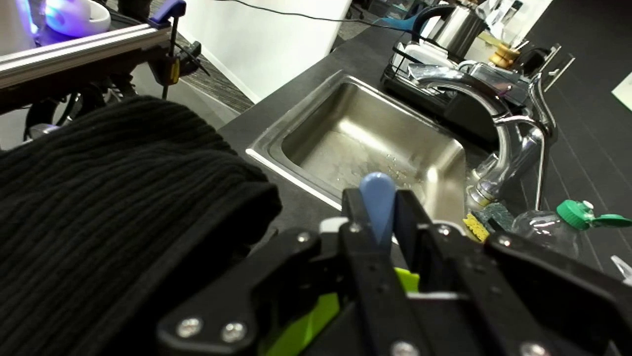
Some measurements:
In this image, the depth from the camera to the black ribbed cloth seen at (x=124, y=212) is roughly 149mm.
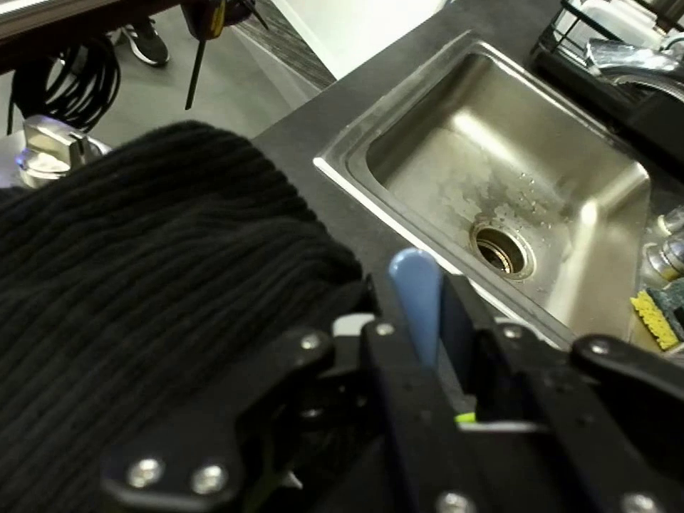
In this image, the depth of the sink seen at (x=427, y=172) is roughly 844mm.
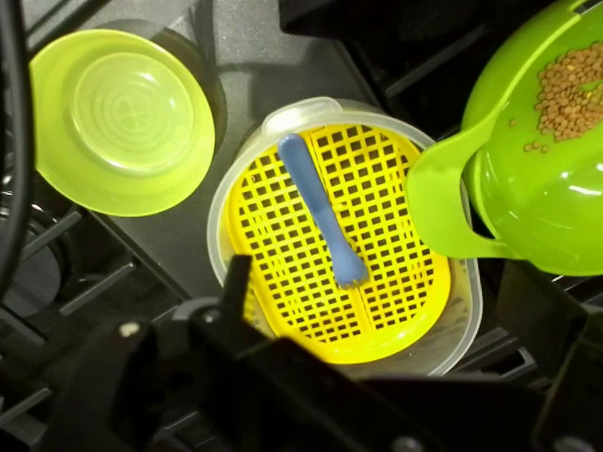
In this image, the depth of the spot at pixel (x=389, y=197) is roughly 353mm.
